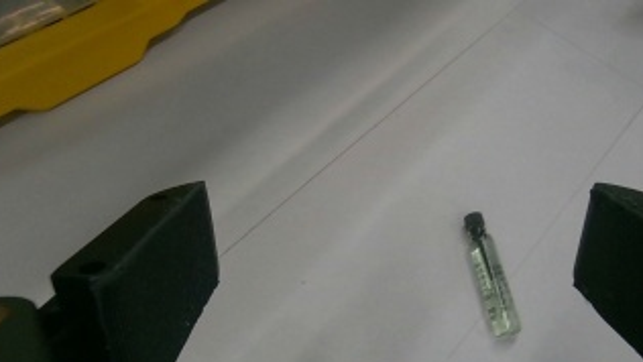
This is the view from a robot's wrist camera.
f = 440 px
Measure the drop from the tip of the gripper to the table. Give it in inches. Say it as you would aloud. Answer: three inches
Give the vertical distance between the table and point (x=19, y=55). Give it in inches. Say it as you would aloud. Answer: one inch
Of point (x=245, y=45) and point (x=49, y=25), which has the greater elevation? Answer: point (x=49, y=25)
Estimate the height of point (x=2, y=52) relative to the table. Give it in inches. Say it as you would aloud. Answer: one inch
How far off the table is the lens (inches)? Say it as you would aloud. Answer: six inches
